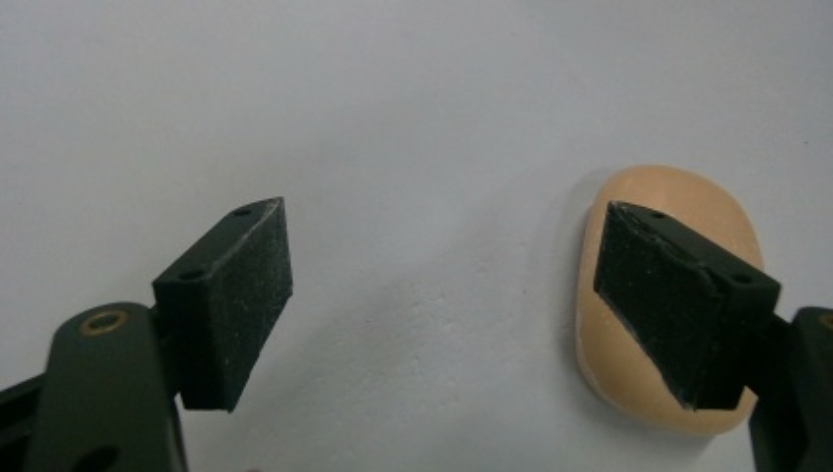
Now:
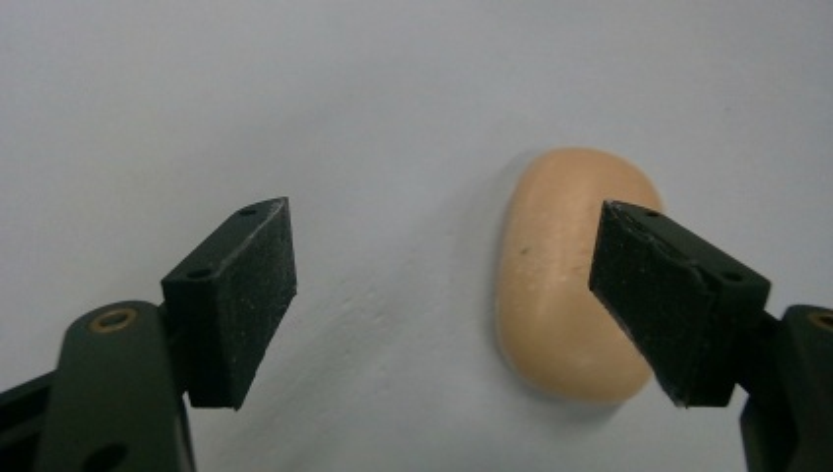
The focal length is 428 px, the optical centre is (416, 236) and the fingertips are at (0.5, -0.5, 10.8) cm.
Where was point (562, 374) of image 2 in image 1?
[656, 396]
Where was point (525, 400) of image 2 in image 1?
[610, 424]
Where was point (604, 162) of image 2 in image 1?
[683, 179]
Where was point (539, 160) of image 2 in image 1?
[615, 177]
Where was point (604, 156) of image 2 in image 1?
[680, 174]
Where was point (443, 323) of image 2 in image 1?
[516, 335]
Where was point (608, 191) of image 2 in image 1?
[682, 207]
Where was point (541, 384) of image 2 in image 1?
[630, 406]
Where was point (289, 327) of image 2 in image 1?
[355, 327]
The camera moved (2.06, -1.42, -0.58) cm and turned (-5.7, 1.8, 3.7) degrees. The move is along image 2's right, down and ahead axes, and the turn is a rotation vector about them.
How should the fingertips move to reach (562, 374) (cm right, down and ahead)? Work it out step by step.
Match in image 1: (656, 396)
Lens distortion: small
With the camera's turn undone = (656, 396) rotated by (5.7, -1.8, -3.7) degrees = (640, 332)
Shift in x = 640 - 562 = 78 px
Pixels from centre = 640 - 416 = 224 px
Depth = (focal length * move right - pixels from centre * move ahead) / shift = (428 * 2.06 - 224 * (-0.58)) / 78 = (881.68 - (-129.92)) / 78 = 1011.6 / 78 = 13.0 cm
Right of the camera = (x - centre x) * depth / focal length = (562 - 416) * 13.0 / 428 = 4.4 cm
Down from the camera = (y - centre y) * depth / focal length = (374 - 236) * 13.0 / 428 = 4.2 cm
Offset = (right, down, depth) - fingertips = (4.4, 4.2, 13.0) - (0.5, -0.5, 10.8) = (3.9, 4.7, 2.2) cm
Between the fingers? no
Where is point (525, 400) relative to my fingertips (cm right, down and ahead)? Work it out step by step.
Match in image 1: (610, 424)
Lens distortion: small
With the camera's turn undone = (610, 424) rotated by (5.7, -1.8, -3.7) degrees = (597, 361)
Shift in x = 597 - 525 = 72 px
Pixels from centre = 597 - 416 = 181 px
Depth = (focal length * move right - pixels from centre * move ahead) / shift = (428 * 2.06 - 181 * (-0.58)) / 72 = (881.68 - (-104.98)) / 72 = 986.66 / 72 = 13.7 cm
Right of the camera = (x - centre x) * depth / focal length = (525 - 416) * 13.7 / 428 = 3.5 cm
Down from the camera = (y - centre y) * depth / focal length = (400 - 236) * 13.7 / 428 = 5.2 cm
Offset = (right, down, depth) - fingertips = (3.5, 5.2, 13.7) - (0.5, -0.5, 10.8) = (3.0, 5.7, 2.9) cm
Between the fingers? no
